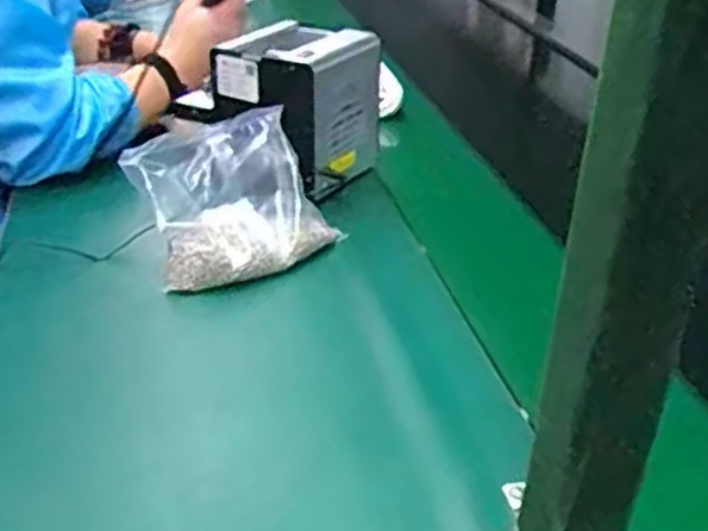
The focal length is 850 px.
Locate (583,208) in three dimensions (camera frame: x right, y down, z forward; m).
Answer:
(0.101, -0.025, 0.388)

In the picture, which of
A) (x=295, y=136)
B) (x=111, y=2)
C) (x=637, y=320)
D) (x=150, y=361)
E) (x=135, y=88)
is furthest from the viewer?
(x=111, y=2)

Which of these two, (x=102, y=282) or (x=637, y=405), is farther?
(x=102, y=282)

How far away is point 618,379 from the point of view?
407 mm

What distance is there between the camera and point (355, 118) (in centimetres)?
88.5

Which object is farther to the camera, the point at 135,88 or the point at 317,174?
the point at 135,88

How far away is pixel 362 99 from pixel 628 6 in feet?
1.827

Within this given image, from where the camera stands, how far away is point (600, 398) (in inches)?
16.17

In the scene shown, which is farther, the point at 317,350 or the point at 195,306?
the point at 195,306

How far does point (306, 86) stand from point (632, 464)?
503mm

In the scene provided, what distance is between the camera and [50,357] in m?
0.669

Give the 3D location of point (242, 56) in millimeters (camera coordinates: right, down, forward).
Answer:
(-115, -213, 868)

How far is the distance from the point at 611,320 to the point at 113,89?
76.5 centimetres

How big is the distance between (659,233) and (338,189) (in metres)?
0.544

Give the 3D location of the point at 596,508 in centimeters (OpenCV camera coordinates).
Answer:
(12.1, 12.2, 43.7)

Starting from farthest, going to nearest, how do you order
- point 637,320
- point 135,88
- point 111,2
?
1. point 111,2
2. point 135,88
3. point 637,320

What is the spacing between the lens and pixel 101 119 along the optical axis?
932 mm

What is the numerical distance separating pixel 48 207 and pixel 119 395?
382 mm

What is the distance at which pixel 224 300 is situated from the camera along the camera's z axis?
0.720 metres

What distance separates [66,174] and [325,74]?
326 millimetres

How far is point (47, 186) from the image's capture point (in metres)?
0.935

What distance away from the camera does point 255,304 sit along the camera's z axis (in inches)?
28.11

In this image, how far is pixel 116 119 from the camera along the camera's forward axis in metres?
0.955
